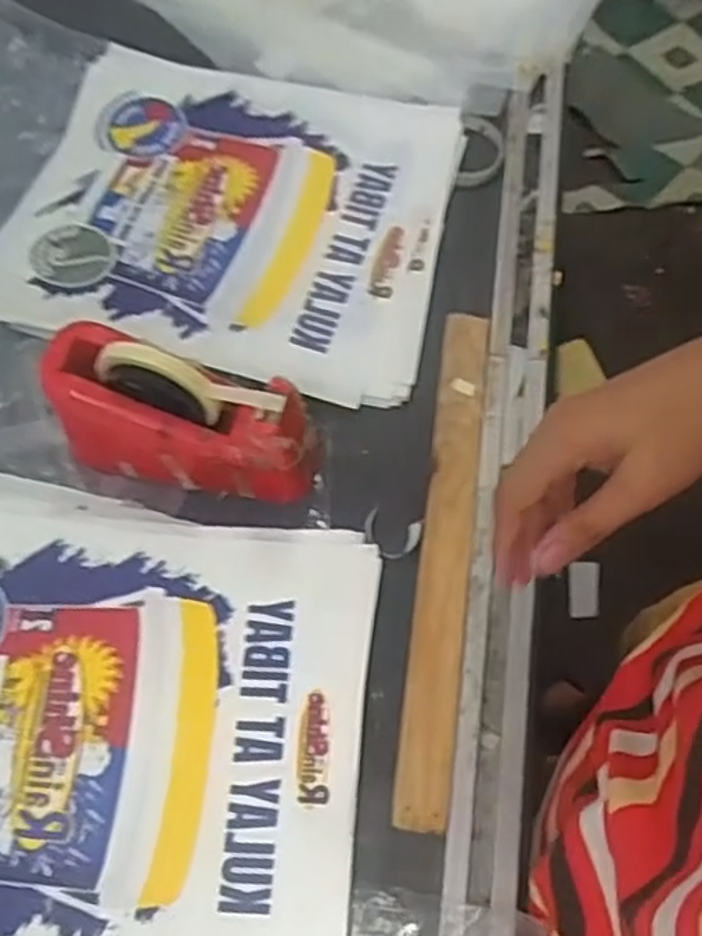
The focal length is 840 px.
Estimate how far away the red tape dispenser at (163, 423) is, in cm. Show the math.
Endpoints: (40, 378), (318, 466)
Physical size: about 22.5 cm
Apparent size = sqrt((318 - 40)^2 + (466 - 378)^2) = 292 px
Distance = focal length * physical size / apparent size = 840 * 22.5 / 292 = 64.7 cm
